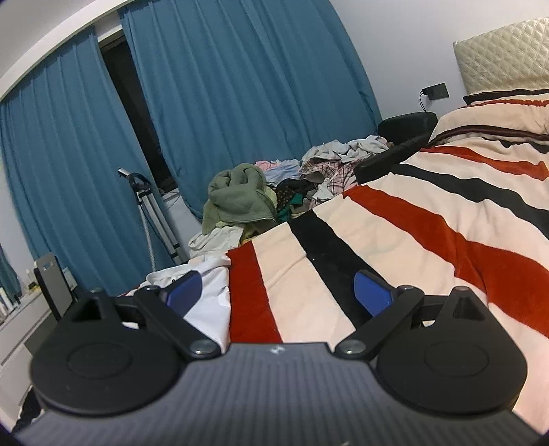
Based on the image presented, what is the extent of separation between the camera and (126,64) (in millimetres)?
1432

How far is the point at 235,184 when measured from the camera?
1282 millimetres

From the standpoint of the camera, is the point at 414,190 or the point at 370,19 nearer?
the point at 414,190

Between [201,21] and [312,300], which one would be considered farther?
[201,21]

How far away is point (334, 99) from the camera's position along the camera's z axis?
178.5cm

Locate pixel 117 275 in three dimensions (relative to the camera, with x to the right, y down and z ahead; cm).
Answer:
(-122.6, 45.9, 160.9)

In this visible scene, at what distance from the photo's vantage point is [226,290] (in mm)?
538

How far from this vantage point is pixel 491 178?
1.589 feet

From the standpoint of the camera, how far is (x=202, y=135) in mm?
1634

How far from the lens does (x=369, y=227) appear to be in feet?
1.882

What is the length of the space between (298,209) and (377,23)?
1.415 meters

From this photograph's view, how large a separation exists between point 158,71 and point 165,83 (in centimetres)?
11.9

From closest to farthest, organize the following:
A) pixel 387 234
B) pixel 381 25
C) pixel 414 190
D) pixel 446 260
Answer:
pixel 446 260, pixel 387 234, pixel 414 190, pixel 381 25

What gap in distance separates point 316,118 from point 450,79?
3.305 feet

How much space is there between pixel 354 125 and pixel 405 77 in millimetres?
582

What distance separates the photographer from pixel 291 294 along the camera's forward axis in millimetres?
475

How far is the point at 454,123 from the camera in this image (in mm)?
808

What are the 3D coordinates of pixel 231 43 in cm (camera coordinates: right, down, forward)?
(-35.0, -124.4, 153.5)

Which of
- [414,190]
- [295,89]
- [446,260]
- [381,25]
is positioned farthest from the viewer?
[295,89]

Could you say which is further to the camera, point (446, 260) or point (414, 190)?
point (414, 190)

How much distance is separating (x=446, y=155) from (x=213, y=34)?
172.0cm

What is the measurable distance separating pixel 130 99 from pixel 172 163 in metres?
0.630

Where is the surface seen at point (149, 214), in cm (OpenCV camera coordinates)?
(-78.5, 0.0, 140.2)
